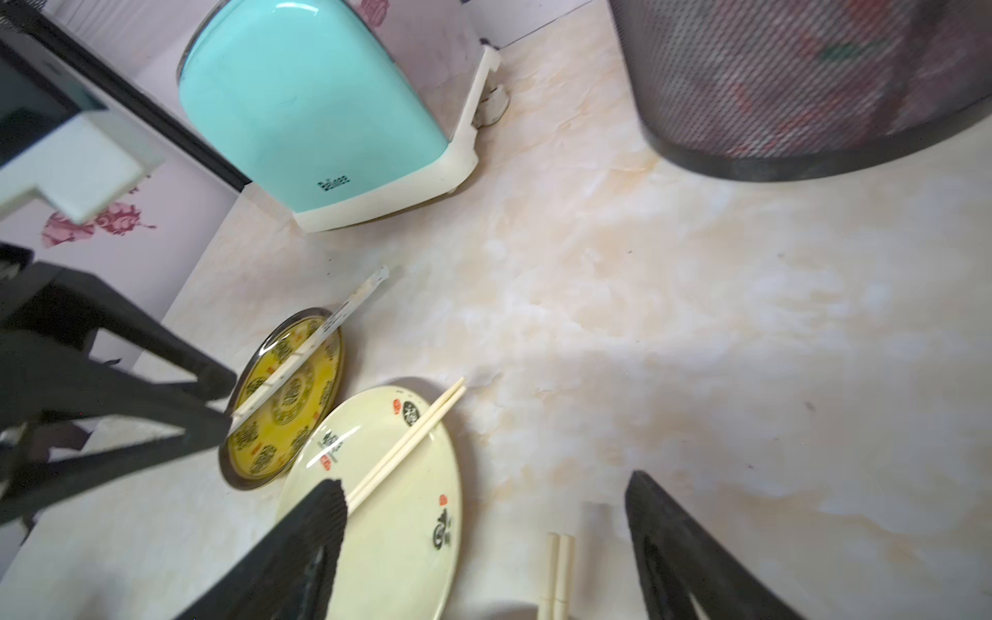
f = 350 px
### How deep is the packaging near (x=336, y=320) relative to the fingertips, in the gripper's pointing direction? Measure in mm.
Approximately 200 millimeters.

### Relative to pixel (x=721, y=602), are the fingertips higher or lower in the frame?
Higher.

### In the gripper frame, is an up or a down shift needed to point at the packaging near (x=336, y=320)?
Down.

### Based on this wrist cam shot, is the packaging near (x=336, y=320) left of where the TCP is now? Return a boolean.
true

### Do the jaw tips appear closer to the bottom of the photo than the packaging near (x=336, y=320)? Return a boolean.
True.

